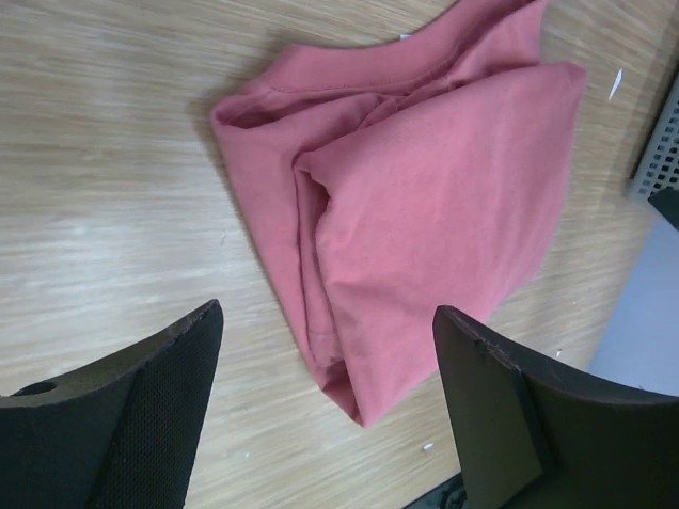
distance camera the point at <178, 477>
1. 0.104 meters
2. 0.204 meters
1
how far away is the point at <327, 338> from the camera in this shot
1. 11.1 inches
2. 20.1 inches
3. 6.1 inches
1
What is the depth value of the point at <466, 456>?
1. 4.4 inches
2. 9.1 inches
1
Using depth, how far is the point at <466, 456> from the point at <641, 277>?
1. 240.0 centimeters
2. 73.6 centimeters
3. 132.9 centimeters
2
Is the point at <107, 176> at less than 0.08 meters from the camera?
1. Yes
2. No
2
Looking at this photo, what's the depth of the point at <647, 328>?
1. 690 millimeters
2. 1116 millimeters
1
